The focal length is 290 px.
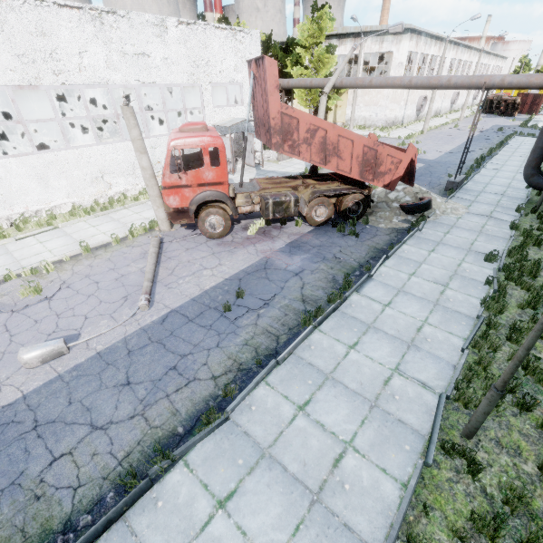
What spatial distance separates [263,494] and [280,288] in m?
5.27

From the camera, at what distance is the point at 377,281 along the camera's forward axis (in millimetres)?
8945

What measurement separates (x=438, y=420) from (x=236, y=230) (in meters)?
9.49

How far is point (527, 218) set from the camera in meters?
12.9

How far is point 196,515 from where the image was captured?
4163mm

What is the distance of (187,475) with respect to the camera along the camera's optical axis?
4.59m

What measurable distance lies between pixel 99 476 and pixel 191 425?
60.0 inches

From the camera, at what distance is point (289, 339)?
23.0 feet

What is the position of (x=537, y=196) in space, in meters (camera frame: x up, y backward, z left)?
(4.00, -15.43, -14.13)

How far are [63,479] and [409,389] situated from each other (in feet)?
20.6

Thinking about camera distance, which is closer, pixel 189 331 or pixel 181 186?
pixel 189 331

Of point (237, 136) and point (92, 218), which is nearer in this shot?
point (92, 218)

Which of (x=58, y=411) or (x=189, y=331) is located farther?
(x=189, y=331)

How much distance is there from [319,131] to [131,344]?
8.95 metres

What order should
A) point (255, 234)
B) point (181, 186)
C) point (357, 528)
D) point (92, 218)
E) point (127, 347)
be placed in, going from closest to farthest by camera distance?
1. point (357, 528)
2. point (127, 347)
3. point (181, 186)
4. point (255, 234)
5. point (92, 218)

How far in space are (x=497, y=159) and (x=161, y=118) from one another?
27.1 m

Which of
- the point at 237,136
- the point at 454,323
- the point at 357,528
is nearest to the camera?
the point at 357,528

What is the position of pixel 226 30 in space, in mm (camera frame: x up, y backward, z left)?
(14159, -17222, 2673)

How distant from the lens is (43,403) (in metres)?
5.68

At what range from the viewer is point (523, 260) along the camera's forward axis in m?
9.90

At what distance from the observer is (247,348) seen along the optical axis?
680 centimetres

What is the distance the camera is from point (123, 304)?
8.25 metres

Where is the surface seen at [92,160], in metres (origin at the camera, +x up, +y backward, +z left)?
(5.42, -14.35, 8.83)
